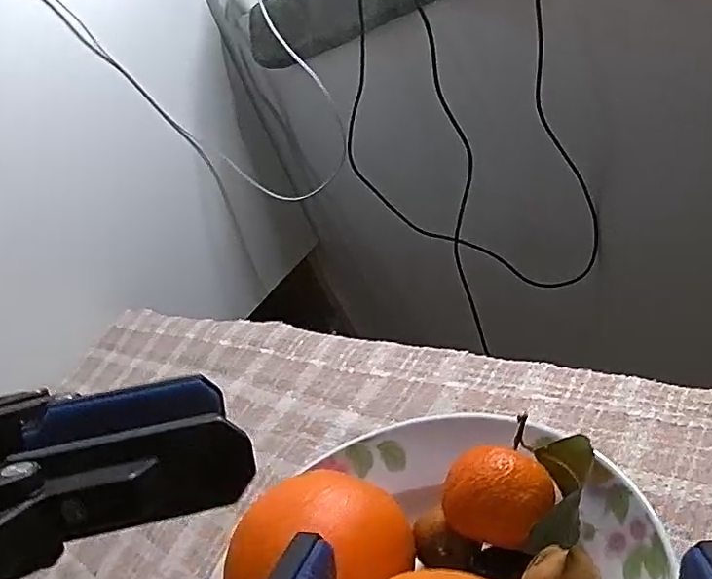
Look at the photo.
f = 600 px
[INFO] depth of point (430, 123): 56.6 centimeters
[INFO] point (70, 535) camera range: 10.0 centimeters
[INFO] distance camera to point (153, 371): 44.9 centimeters
